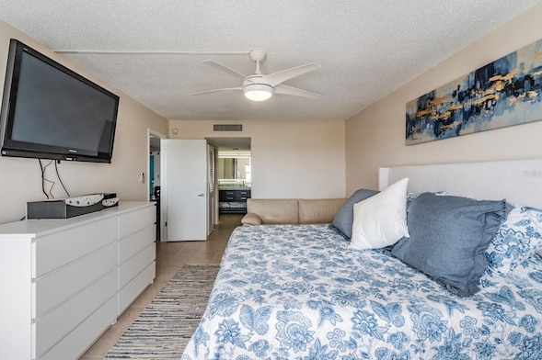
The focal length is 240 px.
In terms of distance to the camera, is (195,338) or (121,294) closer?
(195,338)

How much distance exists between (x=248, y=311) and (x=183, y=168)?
3903 millimetres

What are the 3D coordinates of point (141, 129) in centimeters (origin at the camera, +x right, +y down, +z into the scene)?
(-200, -79, 356)

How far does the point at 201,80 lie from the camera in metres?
2.67

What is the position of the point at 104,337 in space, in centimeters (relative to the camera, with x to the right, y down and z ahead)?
(-134, 126, 188)

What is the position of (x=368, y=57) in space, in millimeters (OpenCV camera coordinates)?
(906, -1152, 2228)

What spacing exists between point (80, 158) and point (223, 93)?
5.96 feet

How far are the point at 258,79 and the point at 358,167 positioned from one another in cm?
303

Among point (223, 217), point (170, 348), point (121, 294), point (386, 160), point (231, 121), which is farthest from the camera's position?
point (223, 217)

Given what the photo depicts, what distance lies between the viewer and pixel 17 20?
157cm

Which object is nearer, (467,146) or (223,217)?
(467,146)

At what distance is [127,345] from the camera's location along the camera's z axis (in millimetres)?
1794

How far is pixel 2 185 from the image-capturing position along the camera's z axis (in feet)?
5.14

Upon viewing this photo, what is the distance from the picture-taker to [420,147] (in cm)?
265

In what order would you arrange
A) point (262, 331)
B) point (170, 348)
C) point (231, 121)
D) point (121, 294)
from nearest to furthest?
point (262, 331) → point (170, 348) → point (121, 294) → point (231, 121)

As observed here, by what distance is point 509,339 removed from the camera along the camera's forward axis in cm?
109

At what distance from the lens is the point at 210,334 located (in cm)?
103

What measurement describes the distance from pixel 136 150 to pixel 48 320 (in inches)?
98.8

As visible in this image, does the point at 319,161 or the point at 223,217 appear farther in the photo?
the point at 223,217

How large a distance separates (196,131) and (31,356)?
4051 millimetres

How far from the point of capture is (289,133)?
16.4ft

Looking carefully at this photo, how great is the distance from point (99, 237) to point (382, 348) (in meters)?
1.98

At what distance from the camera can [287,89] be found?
7.30 ft
